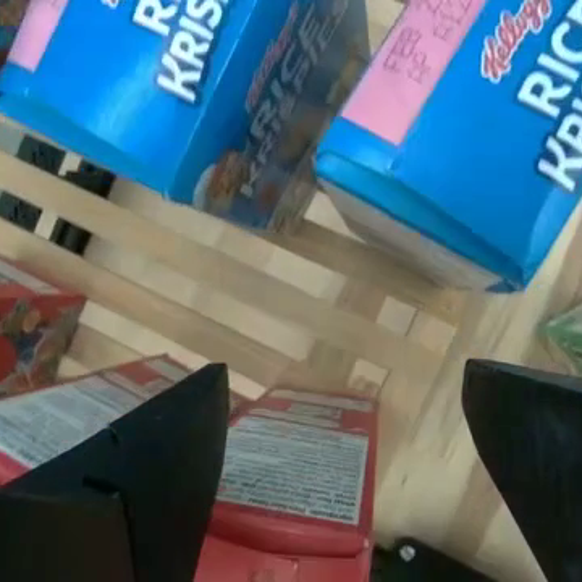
Suppose the robot wants the pink label at x=408, y=59 to leave its view as fast as possible. Should it rotate the camera right or left?
Left
Does the blue box at x=188, y=89 appear somewhere other than left of the photo's centre?
No
